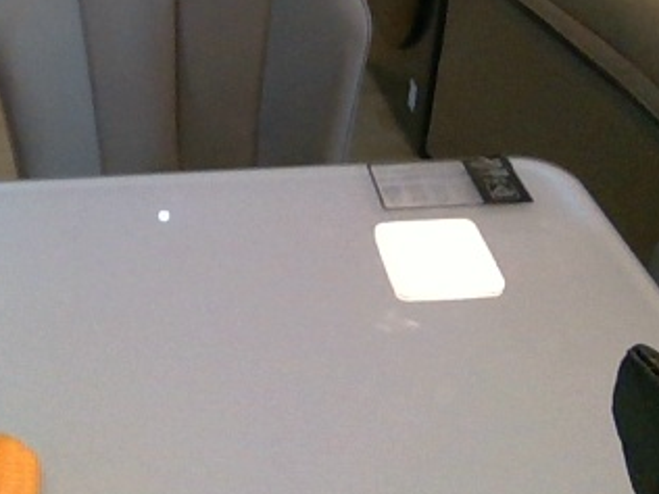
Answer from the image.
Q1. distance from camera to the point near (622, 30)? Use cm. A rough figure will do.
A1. 122

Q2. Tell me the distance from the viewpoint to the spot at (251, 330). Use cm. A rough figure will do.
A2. 62

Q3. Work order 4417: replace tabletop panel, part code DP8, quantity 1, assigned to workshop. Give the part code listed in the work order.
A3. DP8

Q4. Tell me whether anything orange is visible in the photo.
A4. Yes, part of an orange object is visible at the lower left edge.

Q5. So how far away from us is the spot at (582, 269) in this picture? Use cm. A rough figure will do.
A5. 71

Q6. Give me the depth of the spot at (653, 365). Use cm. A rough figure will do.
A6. 10

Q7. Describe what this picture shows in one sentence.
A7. A smooth grey surface with rounded corners carries a bright white rounded square and a small white dot, with a ribbed grey panel and brown furniture-like shapes behind it.

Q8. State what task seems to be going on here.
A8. Unclear; no task is plainly under way.

